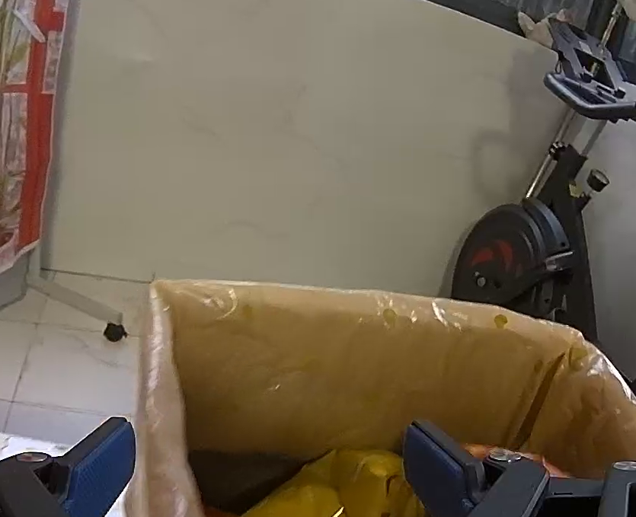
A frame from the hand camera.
Prompt: At which pixel can you see a cardboard box, and how far away, in m?
Response: 353,358, 0.33 metres

Prompt: Measured from the camera, is the surface at 202,59 farther than the surface at 317,223? Yes or no?
Response: no

